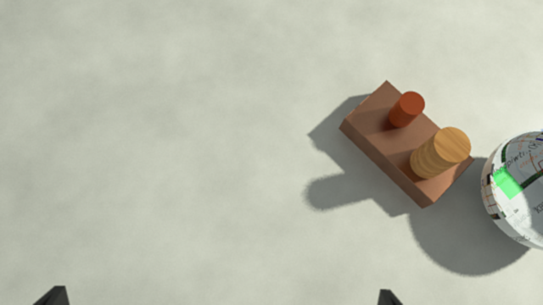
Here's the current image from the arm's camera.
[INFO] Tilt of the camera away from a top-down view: 18 degrees
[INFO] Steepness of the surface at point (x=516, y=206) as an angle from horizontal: 0 degrees
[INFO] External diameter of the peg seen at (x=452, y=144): 1.0 inches
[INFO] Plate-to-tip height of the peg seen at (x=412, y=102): 1.0 inches
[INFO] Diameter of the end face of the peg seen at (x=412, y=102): 0.7 inches
